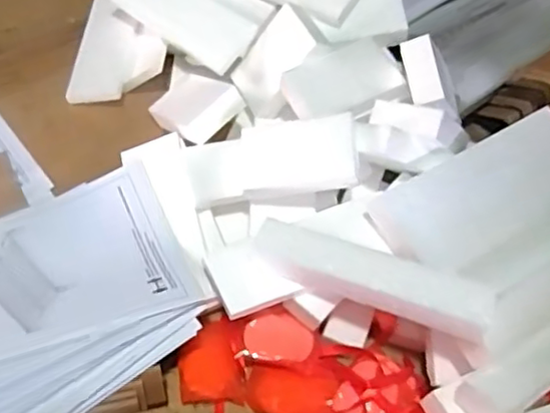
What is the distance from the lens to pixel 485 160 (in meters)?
0.693

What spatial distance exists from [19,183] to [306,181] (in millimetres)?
317

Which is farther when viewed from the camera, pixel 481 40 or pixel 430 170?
pixel 481 40

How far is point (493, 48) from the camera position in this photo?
2.703ft

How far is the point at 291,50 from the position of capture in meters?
0.727

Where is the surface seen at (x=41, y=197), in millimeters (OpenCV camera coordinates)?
(-263, -10, 701)

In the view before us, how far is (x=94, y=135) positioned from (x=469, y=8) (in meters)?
0.508

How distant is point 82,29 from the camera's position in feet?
2.843

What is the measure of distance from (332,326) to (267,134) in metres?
0.200

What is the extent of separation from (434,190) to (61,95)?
0.456 metres

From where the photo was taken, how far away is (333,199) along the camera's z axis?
0.688m

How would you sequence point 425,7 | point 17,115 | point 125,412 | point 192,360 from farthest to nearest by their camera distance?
point 425,7 → point 17,115 → point 192,360 → point 125,412

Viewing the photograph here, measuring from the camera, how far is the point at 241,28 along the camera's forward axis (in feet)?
2.516

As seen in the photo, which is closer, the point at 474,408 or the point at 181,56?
the point at 474,408

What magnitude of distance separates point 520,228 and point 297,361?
0.811 feet

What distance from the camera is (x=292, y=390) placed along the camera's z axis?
2.061ft

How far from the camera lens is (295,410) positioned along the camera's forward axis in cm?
62.0

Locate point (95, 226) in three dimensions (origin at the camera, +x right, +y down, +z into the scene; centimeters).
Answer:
(-19.0, 2.1, 66.9)

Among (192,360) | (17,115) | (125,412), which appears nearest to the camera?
(125,412)

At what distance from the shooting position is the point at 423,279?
0.555m

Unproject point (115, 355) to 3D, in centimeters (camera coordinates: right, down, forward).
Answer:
(-13.7, 12.8, 54.7)

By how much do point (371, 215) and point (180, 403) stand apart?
0.258 m

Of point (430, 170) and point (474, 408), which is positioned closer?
point (474, 408)
